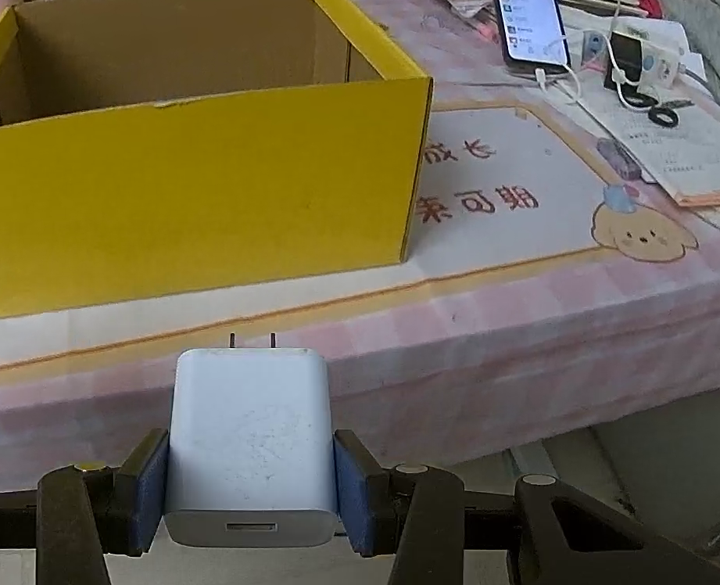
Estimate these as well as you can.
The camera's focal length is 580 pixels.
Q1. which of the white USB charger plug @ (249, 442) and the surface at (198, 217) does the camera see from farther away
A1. surface at (198, 217)

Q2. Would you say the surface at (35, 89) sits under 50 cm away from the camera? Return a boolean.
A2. true

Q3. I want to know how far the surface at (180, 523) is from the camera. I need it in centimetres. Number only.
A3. 11.5

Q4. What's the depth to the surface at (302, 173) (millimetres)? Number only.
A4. 281

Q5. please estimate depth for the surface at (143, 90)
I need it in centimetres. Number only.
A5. 43.1

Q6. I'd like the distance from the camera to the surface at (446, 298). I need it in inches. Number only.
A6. 13.3

